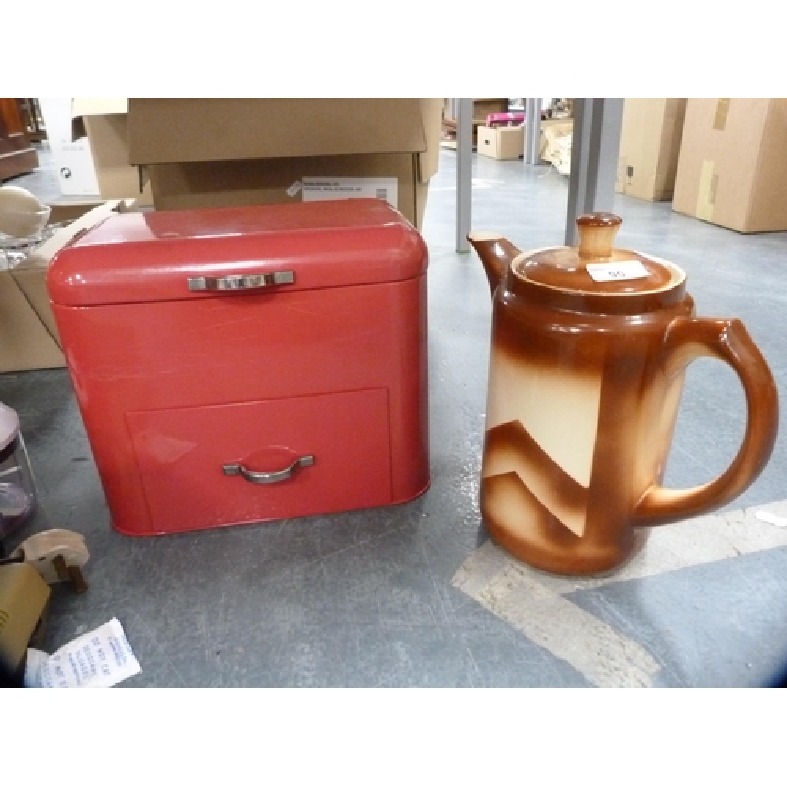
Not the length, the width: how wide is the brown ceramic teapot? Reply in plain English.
Maybe 225 millimetres.
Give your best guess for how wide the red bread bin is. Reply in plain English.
My estimate is 316 millimetres.
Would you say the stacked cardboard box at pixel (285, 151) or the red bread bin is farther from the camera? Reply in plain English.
The stacked cardboard box, I'd say.
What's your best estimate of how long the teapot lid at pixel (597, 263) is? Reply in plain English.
Looks like 132 millimetres.
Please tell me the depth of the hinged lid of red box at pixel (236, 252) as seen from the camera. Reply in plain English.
About 775 millimetres from the camera.
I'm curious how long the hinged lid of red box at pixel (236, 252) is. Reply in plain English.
It measures roughly 313 millimetres.
